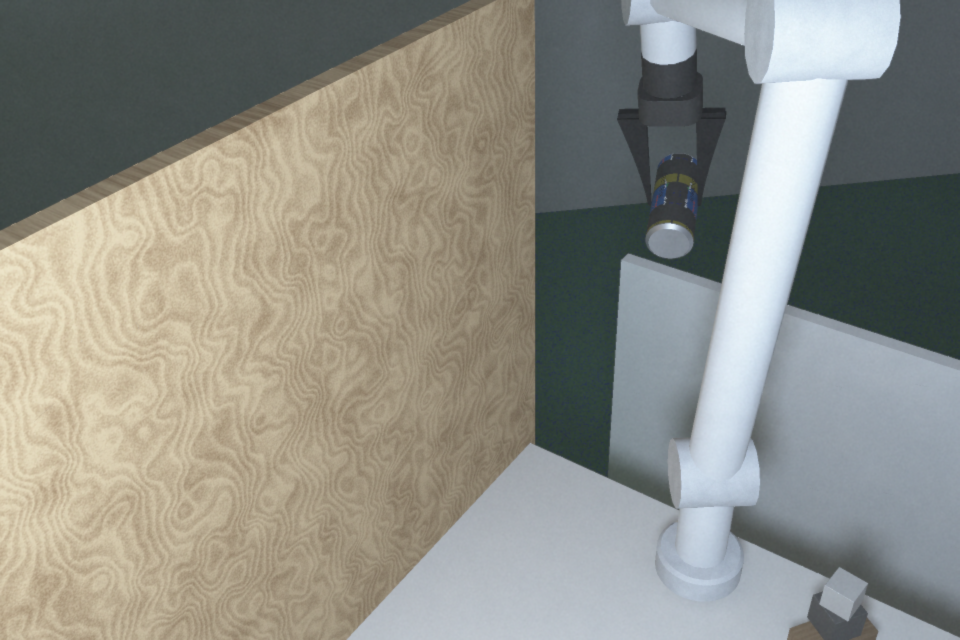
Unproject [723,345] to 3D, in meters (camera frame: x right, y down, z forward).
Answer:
(0.208, 0.022, 0.820)

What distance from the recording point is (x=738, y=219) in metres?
0.738

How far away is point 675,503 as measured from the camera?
978 mm

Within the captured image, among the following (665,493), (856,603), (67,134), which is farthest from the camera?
(67,134)

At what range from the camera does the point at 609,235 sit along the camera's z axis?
11.251 feet

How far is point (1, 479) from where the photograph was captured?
1.939ft

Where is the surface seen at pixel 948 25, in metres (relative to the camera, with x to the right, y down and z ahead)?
(1.627, -1.023, 3.340)

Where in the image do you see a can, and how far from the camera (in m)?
(673, 207), 1.077 m

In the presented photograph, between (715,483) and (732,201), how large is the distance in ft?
9.219

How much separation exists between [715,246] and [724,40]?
699 mm

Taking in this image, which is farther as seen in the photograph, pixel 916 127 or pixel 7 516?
pixel 916 127

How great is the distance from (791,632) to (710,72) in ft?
8.784

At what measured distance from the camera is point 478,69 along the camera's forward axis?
0.871 m

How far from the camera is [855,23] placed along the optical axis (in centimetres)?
59.3

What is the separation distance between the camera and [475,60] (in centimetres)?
86.3

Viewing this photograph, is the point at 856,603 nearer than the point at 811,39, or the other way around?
the point at 811,39

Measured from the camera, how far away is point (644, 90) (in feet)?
3.298

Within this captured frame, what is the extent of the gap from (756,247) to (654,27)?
30.5 centimetres
